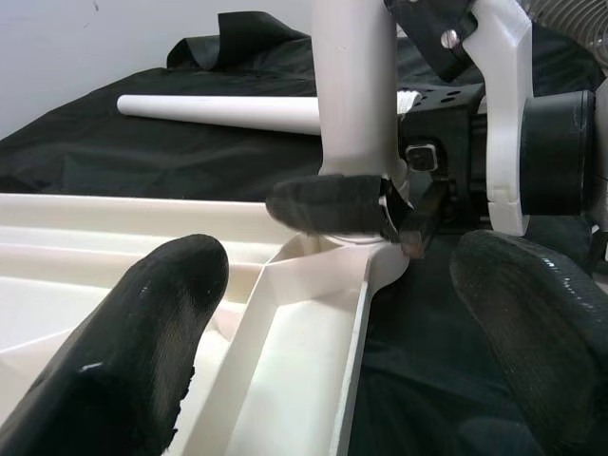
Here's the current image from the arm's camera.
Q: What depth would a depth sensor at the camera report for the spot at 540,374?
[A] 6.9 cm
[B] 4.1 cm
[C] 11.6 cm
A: A
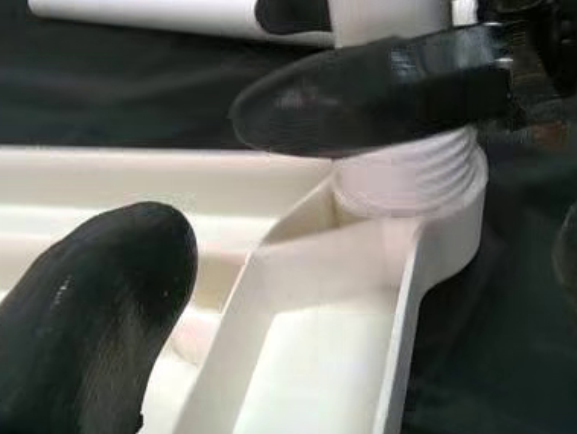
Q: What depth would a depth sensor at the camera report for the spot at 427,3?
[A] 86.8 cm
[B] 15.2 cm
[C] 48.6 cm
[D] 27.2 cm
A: B
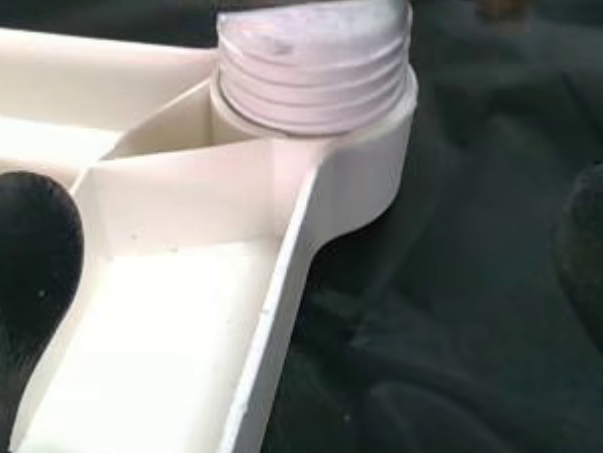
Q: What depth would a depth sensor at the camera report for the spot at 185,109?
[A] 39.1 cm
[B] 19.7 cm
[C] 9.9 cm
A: B
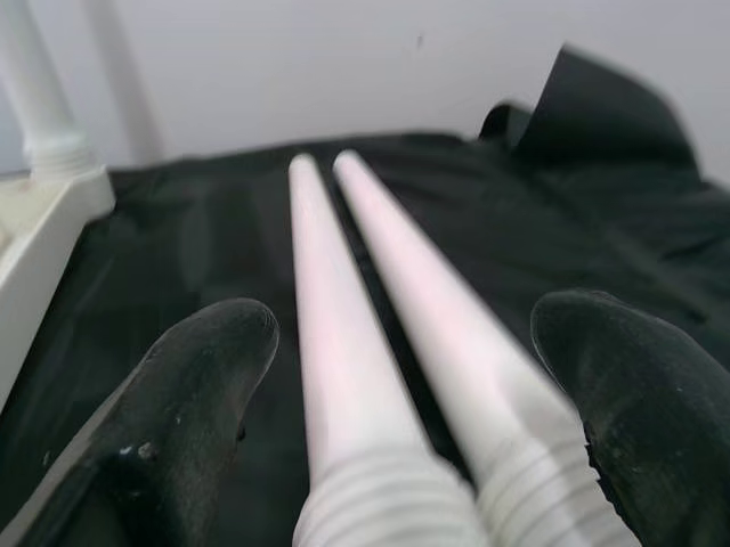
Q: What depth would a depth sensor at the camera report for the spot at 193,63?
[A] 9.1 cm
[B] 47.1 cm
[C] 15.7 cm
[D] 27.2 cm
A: B
